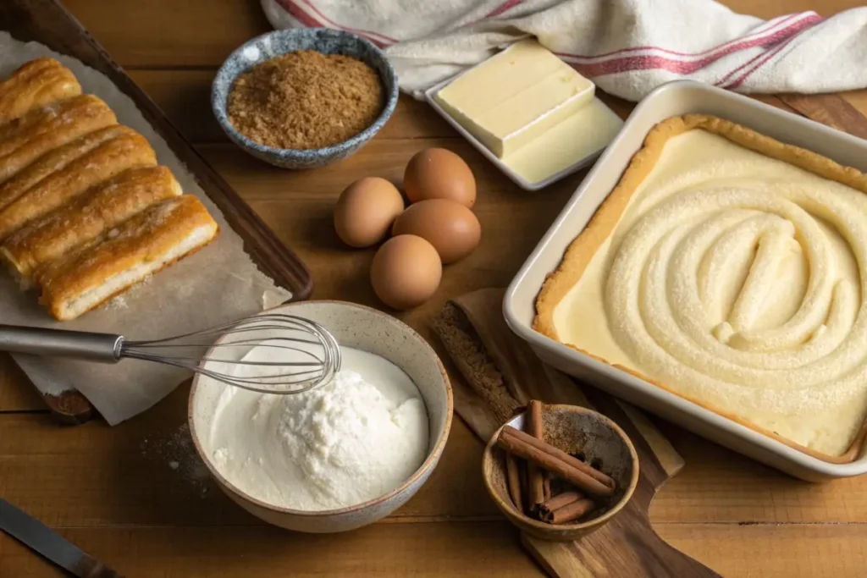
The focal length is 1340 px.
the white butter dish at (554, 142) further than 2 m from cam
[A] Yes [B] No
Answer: [B]
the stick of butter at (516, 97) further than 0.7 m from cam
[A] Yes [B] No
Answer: [A]
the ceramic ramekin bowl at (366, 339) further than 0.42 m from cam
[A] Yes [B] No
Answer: [A]
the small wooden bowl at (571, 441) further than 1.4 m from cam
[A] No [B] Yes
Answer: [A]
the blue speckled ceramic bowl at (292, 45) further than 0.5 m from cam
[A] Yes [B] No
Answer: [A]
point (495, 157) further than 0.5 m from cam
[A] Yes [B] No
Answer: [A]
